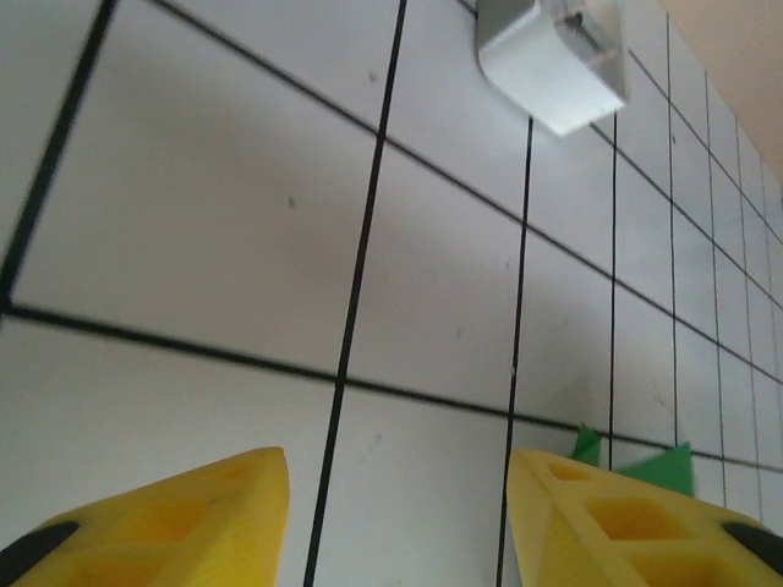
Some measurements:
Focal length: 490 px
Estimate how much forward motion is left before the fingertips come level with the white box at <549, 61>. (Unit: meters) 0.20 meters
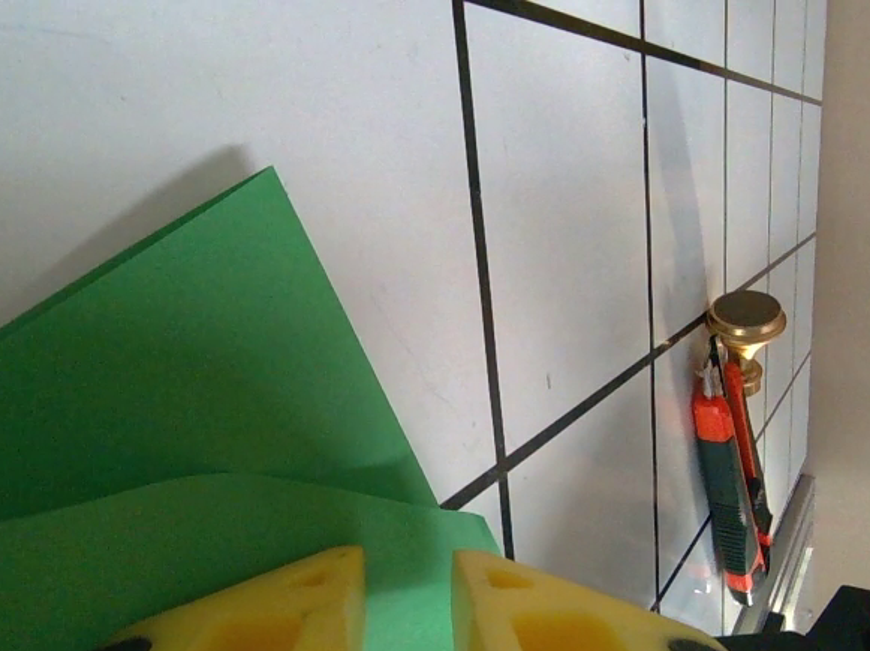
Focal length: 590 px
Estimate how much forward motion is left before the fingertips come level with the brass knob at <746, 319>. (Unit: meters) 0.15 meters
